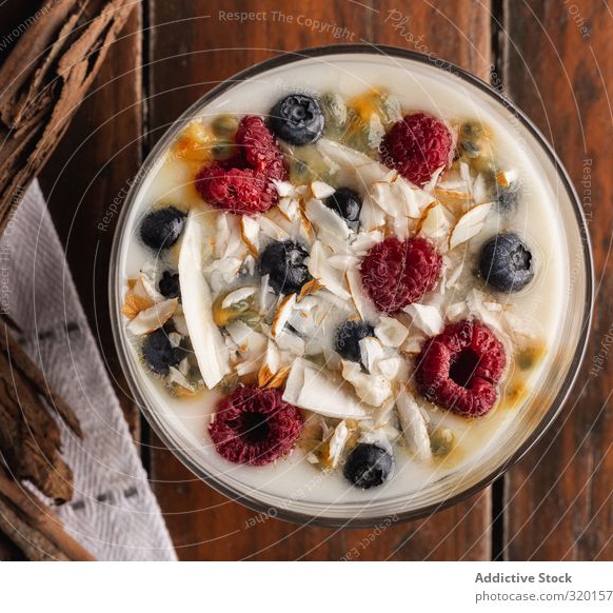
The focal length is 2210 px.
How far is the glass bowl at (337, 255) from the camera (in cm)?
57.6
